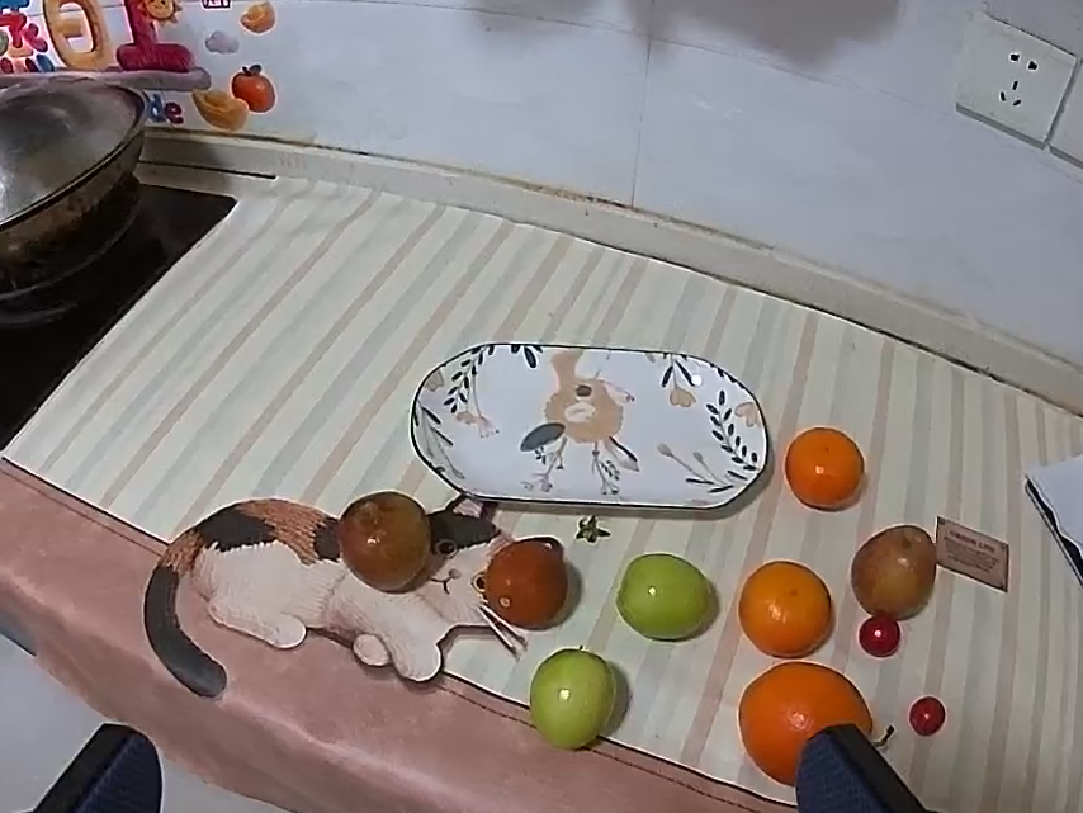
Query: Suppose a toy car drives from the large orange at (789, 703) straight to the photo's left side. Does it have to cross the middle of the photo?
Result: Yes
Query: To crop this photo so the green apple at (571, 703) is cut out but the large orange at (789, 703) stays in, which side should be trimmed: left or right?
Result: Left
